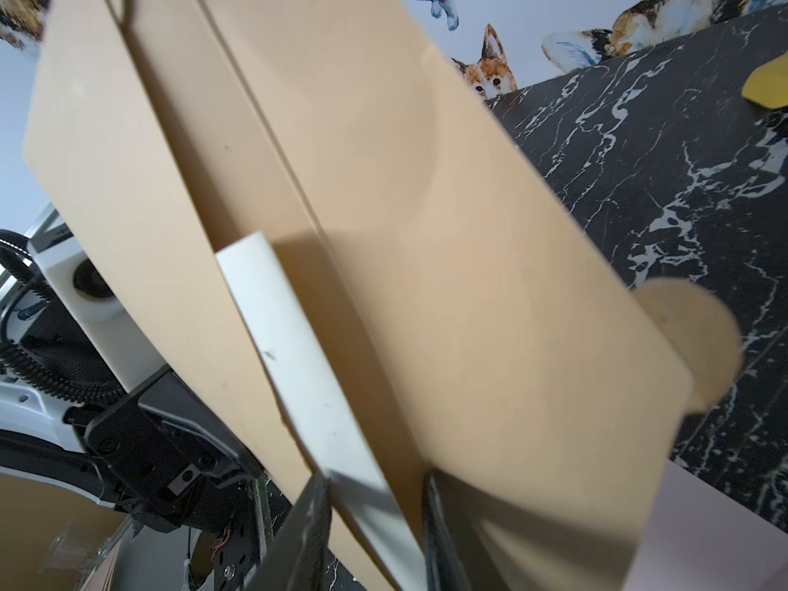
Q1. Work out how much the end effector should move sideways and vertically to point at the white strip at (261, 304). [centimeters] Round it.
A1. left: 2 cm, up: 6 cm

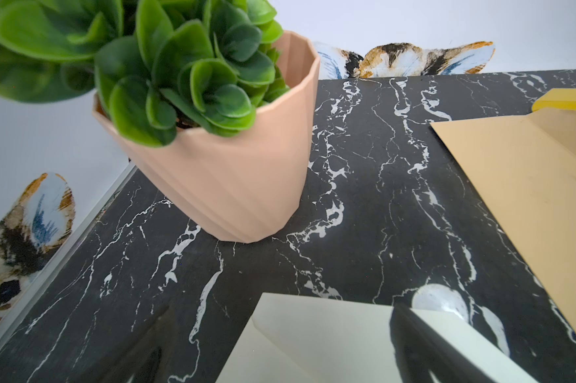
Q2. Work out how much the end effector should move sideways and vertically to point at the envelope at (313, 345). [centimeters] Round it.
A2. right: 2 cm, down: 6 cm

